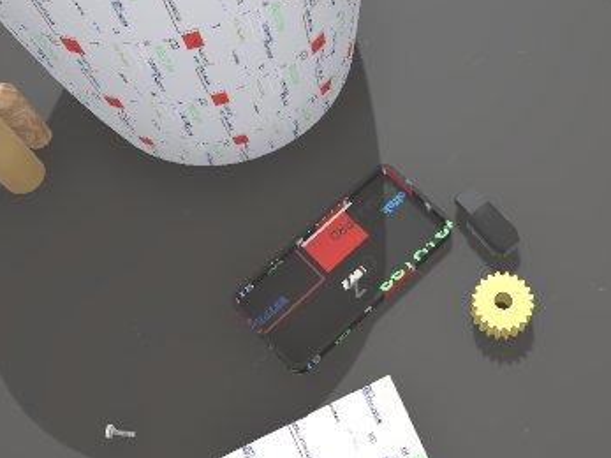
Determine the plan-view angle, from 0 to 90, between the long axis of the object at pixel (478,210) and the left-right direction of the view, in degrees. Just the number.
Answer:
54
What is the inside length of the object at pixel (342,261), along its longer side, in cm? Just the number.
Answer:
12.6
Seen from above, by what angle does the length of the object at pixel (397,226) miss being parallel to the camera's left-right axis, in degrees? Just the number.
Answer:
42
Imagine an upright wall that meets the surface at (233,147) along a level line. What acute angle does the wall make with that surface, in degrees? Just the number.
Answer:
10
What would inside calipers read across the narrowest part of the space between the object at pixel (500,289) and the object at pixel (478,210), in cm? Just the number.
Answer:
1.4
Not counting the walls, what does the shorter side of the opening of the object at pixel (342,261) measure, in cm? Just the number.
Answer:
5.8
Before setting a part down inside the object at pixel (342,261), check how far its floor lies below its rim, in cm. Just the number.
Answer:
0.8
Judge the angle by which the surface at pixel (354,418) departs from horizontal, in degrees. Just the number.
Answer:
21
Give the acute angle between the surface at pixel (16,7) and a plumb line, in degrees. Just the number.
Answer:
1
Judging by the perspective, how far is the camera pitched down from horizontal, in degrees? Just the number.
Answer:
66
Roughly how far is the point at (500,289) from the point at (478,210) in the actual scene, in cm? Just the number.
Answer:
5.2
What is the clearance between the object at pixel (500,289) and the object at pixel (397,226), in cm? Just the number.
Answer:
3.6
